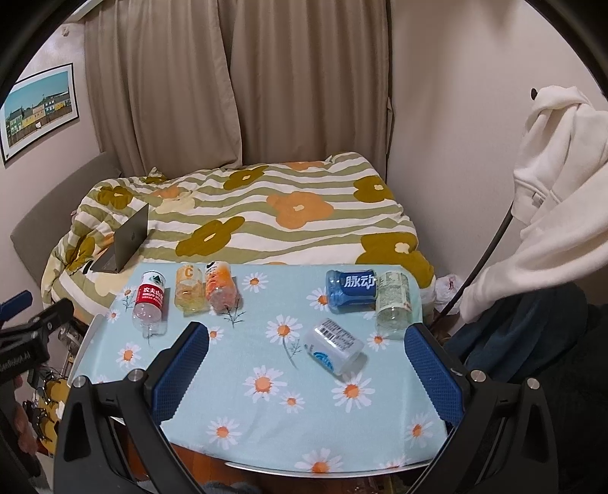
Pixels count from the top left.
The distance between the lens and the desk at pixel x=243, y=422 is 27.2 cm.
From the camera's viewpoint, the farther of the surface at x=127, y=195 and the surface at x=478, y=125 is the surface at x=127, y=195.
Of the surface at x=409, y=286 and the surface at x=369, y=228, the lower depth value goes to the surface at x=409, y=286.
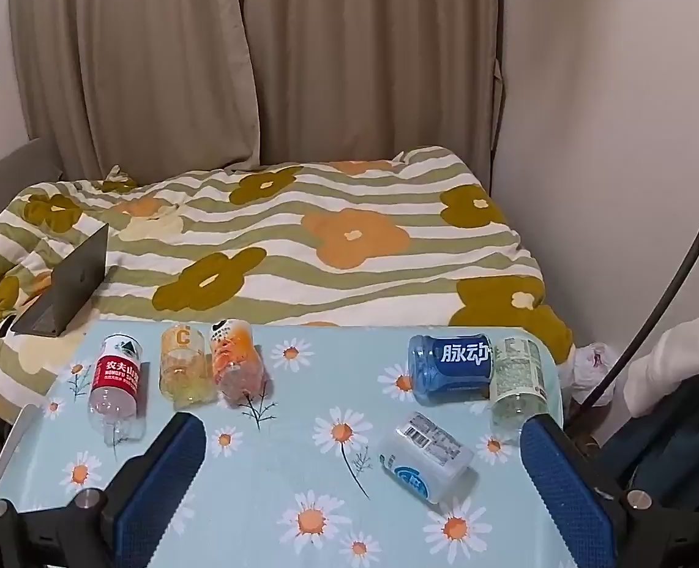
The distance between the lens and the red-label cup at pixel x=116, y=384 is 36.4 cm.
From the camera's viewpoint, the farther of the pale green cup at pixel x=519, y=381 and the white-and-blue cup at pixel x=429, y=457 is the pale green cup.
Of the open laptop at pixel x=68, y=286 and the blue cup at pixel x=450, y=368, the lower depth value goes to the blue cup.
